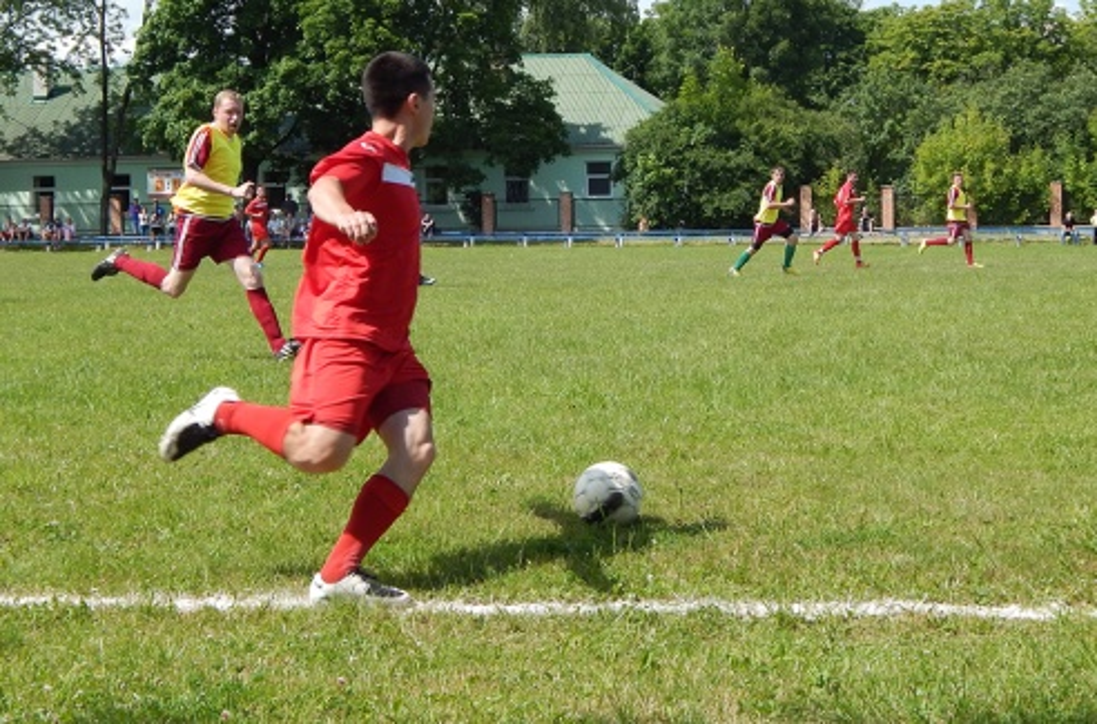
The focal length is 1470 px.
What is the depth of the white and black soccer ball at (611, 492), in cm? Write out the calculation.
Edges: (572, 493), (642, 493)
Real span ≈ 29.1 cm
Span in the image = 642 - 572 = 70 px
Distance from the camera = focal length * real span / span in the image = 1470 * 29.1 / 70 = 611.1 cm
